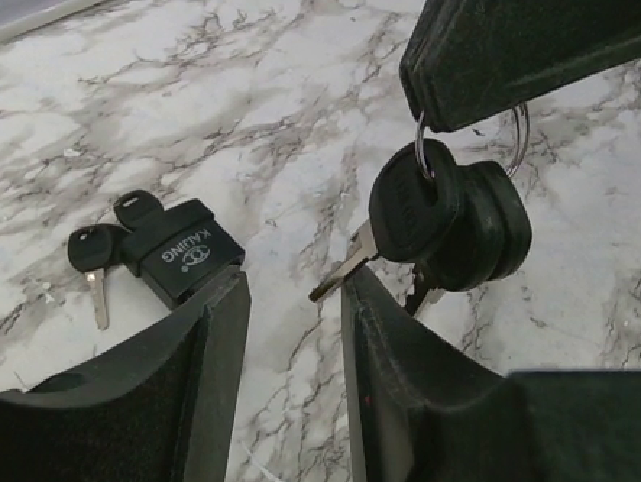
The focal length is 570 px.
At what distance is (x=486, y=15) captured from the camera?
88mm

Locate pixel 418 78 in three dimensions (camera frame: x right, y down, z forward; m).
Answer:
(0.016, -0.027, 0.093)

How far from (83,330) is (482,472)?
1.021ft

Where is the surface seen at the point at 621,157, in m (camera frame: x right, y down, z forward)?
(0.244, -0.068, 0.454)

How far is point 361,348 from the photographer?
0.307ft

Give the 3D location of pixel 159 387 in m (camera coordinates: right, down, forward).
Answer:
(-0.021, 0.019, 0.074)

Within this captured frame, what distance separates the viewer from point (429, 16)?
0.317 ft

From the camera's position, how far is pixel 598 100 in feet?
1.641

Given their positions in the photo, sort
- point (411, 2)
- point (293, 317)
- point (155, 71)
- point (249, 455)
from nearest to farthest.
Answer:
point (249, 455), point (293, 317), point (155, 71), point (411, 2)

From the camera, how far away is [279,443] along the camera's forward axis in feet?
0.943

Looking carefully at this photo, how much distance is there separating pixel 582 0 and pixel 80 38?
47.6 centimetres

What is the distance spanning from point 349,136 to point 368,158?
26 mm

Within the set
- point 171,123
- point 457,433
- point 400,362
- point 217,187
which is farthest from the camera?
point 171,123

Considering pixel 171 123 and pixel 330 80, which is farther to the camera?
pixel 330 80

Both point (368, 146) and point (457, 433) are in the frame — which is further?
point (368, 146)

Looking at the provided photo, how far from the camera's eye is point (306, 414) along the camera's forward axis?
11.74 inches

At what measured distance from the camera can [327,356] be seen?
1.047 ft

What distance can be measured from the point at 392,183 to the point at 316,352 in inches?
8.53

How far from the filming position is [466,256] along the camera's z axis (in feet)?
0.347

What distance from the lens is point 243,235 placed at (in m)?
0.364

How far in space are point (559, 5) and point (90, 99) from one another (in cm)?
40.7

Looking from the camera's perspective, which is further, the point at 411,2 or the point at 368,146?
the point at 411,2

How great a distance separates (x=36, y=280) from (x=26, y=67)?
0.693 ft
